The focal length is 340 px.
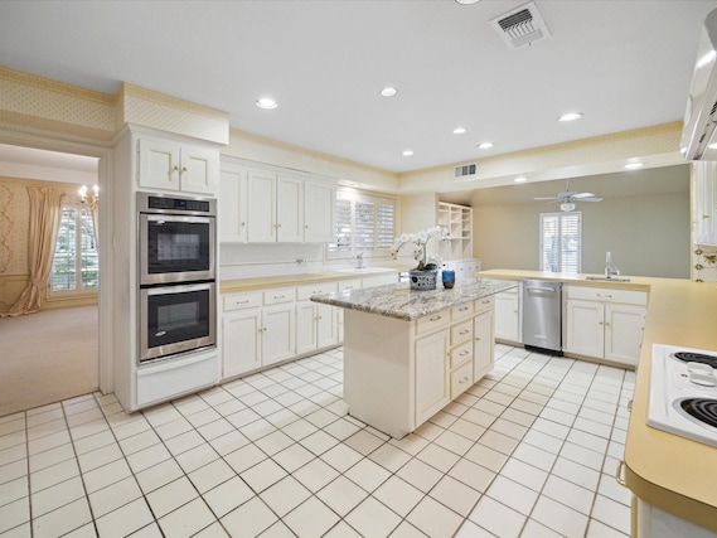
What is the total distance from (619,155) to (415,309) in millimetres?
3059

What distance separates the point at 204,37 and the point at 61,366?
383cm

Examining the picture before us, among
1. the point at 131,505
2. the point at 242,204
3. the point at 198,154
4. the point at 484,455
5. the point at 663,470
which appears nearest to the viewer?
the point at 663,470

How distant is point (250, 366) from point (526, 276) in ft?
11.6

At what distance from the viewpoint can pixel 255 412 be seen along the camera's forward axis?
2.75 m

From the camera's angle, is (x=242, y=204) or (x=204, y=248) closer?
(x=204, y=248)

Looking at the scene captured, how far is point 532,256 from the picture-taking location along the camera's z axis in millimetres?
7783

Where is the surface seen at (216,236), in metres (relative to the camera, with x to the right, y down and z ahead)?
(-1.29, -0.30, 3.05)

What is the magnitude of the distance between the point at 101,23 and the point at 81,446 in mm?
2627

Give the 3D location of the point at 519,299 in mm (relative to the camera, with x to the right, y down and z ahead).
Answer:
(2029, 383, 4459)

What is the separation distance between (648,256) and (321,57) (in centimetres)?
718

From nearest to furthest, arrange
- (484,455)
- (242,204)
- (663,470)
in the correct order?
(663,470)
(484,455)
(242,204)

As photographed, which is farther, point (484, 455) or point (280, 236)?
point (280, 236)

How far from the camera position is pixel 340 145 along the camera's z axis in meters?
4.12

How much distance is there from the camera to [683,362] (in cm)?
131

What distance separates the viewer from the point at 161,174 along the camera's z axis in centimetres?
270

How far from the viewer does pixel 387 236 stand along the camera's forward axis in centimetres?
620

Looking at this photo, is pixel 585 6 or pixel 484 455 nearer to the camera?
pixel 585 6

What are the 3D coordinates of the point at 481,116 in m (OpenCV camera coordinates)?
(1.12, -1.40, 3.21)

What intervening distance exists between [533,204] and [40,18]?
8027mm

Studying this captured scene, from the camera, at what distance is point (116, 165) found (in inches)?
114

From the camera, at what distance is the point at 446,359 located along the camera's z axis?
271 cm

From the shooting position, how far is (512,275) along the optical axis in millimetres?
4634
